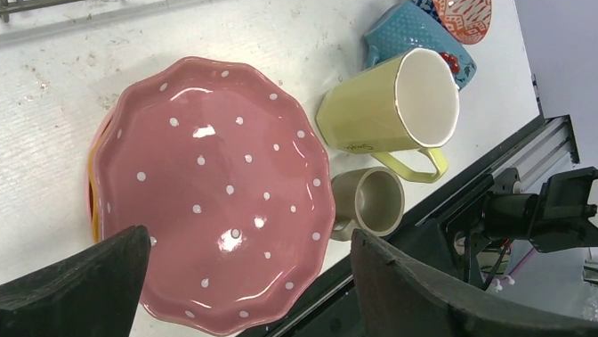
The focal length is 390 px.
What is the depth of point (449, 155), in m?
0.511
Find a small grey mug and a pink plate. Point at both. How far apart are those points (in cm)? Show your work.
Small grey mug: at (381, 206), depth ≈ 39.8 cm
Pink plate: at (213, 168), depth ≈ 28.5 cm
Offset across the image ≈ 16.3 cm
Depth offset = 39.8 - 28.5 = 11.3 cm
Straight-line distance = √(offset across the image² + depth offset²) = √(16.3² + 11.3²) = 19.8 cm
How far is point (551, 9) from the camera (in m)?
0.624
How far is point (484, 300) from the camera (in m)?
0.079
